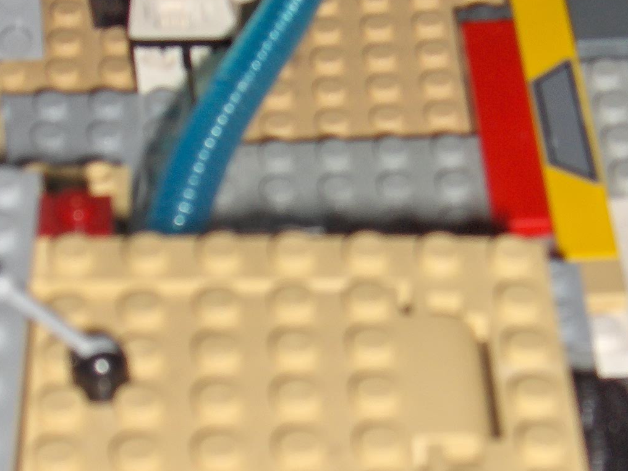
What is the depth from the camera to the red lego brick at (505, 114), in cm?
32.2
